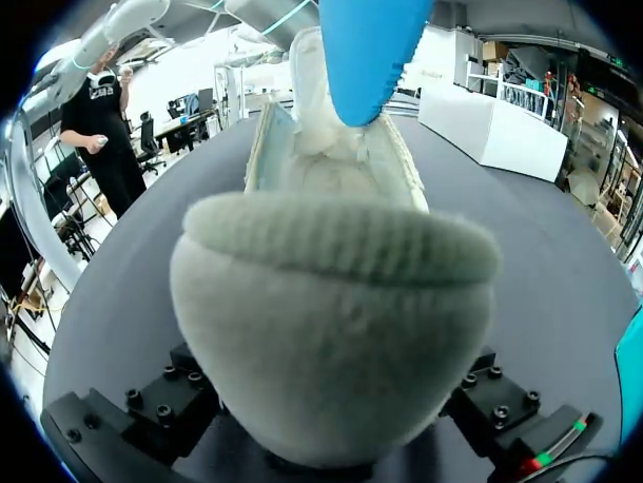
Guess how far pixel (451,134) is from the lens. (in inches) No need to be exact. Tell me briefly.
Seen from the camera, pixel (451,134) lies at a depth of 17 in.

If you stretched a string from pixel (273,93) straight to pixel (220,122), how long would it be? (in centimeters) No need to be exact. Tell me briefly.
distance from pixel (273,93) to pixel (220,122) is roughly 255 cm

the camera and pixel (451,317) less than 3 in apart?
Yes

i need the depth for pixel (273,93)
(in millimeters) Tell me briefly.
Relative to the camera, pixel (273,93) sits at a depth of 3573 mm.

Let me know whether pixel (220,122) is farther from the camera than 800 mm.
Yes

